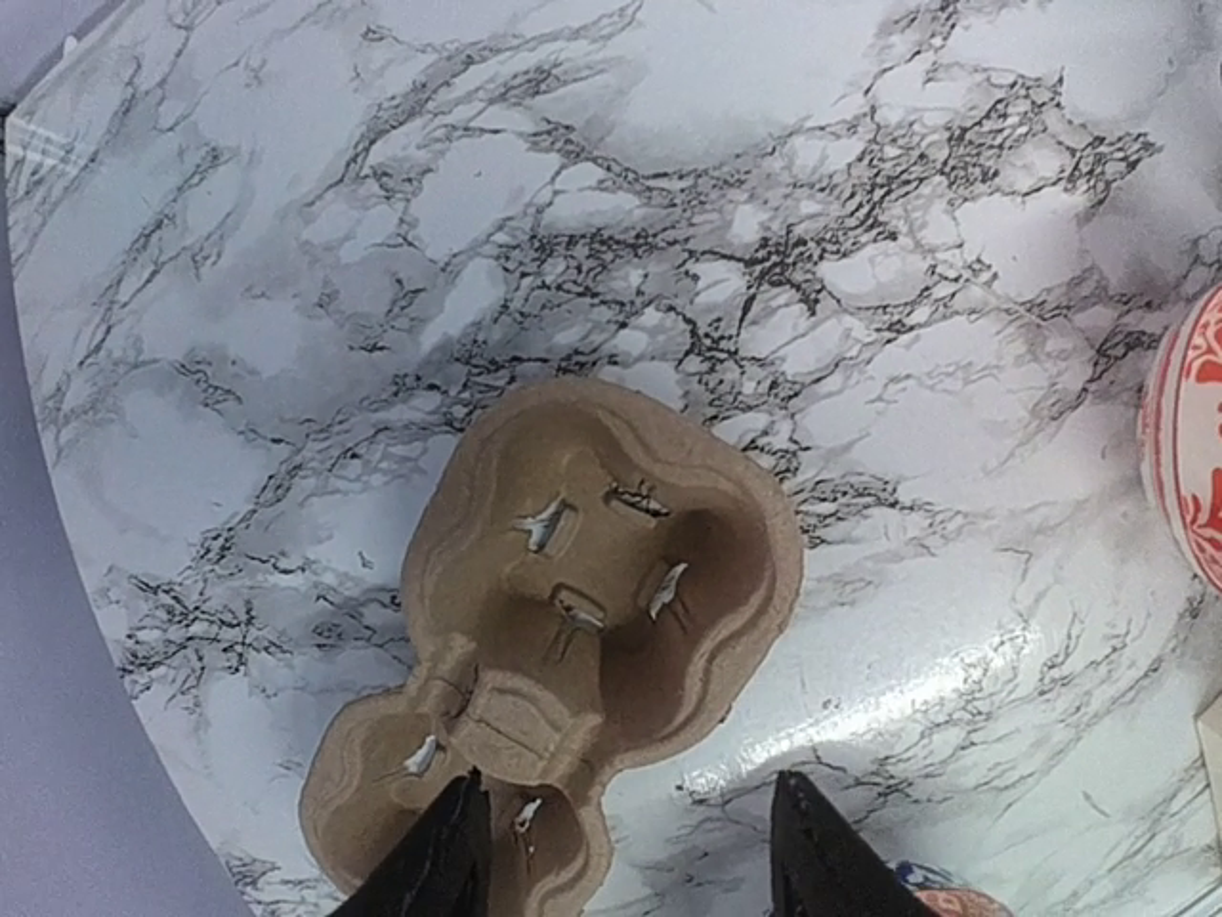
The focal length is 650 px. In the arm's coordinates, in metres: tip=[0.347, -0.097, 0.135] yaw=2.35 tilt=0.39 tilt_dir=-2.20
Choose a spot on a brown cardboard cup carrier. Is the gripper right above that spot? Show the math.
Brown cardboard cup carrier: at (573, 631)
Where the gripper would land: (654, 611)
Error right in the image ≈ -0.027 m
Error up in the image ≈ -0.006 m
Image right, in the arm's axes = (cos(yaw), sin(yaw)) = (cos(2.35), sin(2.35)) = (-0.703, 0.711)
Image up, in the arm's axes = (-sin(yaw), cos(yaw)) = (-0.711, -0.703)
Move = error right × image right + error up × image up = -0.027 × (-0.703, 0.711) + (-0.006) × (-0.711, -0.703) = (0.023, -0.015) m
New position = tip + move = (0.347, -0.097) + (0.023, -0.015) = (0.370, -0.112) m
Length of the move = √(0.023² + (-0.015)²) = 0.027 m
Lined up (within 0.02 m)? 0.027 ≥ 0.02, so no
